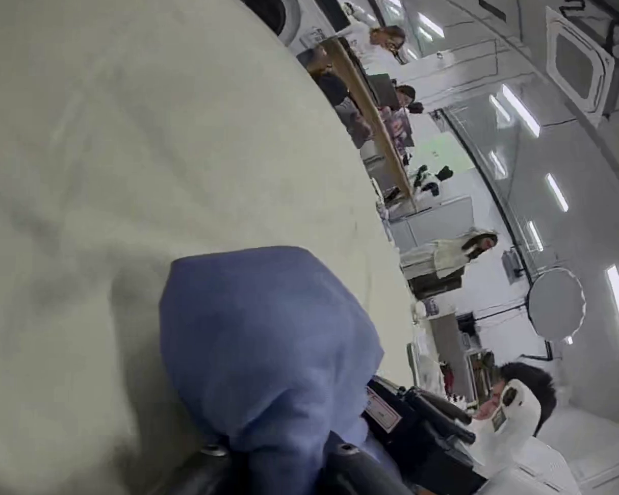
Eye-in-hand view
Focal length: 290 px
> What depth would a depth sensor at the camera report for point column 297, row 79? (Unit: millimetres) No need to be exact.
591 mm
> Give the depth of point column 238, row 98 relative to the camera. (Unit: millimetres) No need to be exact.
239 mm
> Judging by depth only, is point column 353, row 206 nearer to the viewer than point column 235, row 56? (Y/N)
N
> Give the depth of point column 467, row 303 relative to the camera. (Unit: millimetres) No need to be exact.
5694 mm
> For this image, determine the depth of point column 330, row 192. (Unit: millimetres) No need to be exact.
397 mm
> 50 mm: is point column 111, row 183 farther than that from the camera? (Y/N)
Y
